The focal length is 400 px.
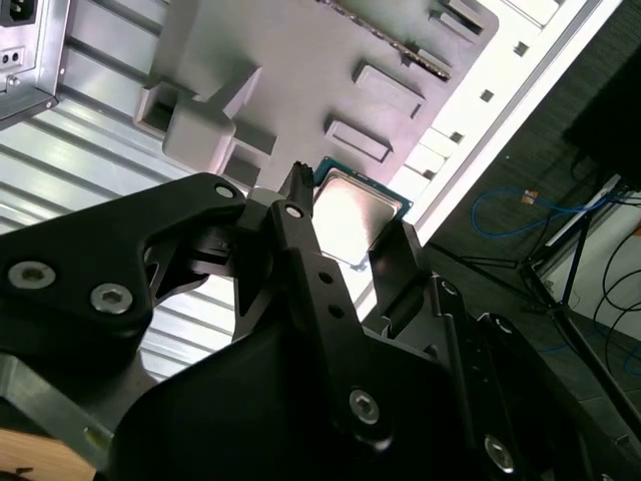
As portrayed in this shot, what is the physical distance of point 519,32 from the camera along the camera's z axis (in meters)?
0.296

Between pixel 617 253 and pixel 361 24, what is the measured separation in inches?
54.37

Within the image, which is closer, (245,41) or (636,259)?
(245,41)

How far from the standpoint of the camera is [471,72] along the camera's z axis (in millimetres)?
312

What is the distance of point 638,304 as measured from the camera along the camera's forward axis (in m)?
1.403

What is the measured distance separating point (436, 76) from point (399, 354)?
0.250 m

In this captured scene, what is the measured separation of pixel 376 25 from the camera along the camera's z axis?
0.950ft

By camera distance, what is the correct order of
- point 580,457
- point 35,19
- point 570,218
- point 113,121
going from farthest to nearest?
point 570,218
point 113,121
point 35,19
point 580,457

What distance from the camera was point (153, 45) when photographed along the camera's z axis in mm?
305

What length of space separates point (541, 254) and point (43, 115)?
1386 millimetres

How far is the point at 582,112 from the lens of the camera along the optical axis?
1.160 m

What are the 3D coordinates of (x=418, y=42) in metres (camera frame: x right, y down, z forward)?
(0.074, -0.146, 0.295)

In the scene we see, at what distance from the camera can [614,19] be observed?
102.8cm

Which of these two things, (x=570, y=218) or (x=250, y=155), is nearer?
(x=250, y=155)

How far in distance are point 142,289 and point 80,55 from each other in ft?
1.063

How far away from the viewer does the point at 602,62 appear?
1084 millimetres

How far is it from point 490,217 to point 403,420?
4.655ft

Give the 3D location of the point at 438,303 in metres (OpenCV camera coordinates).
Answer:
(0.033, 0.018, 0.111)

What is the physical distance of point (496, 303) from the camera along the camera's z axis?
5.074 ft

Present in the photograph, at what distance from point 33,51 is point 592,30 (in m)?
0.420

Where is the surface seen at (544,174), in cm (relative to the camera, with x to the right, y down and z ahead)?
(72.8, -20.2, 127.4)

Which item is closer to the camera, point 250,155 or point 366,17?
point 366,17

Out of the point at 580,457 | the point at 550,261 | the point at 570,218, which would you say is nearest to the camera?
the point at 580,457
